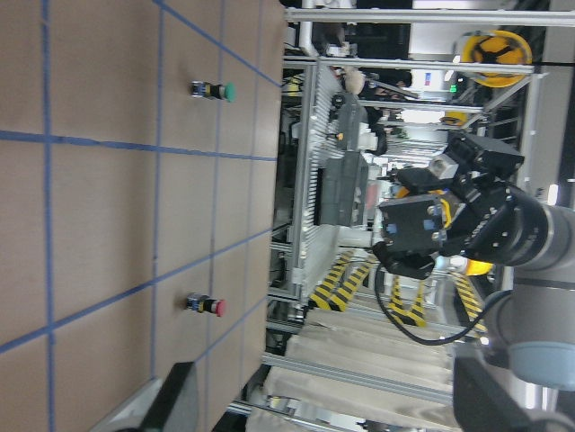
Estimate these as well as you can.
> Give me the range from the camera to the point at (92, 398). I need it in m. Just the number.
0.642
> What's the z-distance of the table @ (90, 225) from the camera in m? Just the number.
0.592
> Find the difference in distance from the camera, the point at (224, 320) versus the point at (82, 338). I need it in m. Just the number.
0.532
> Compute the depth of the red button @ (204, 306) in camera coordinates. I need it in m. Just the number.
0.892
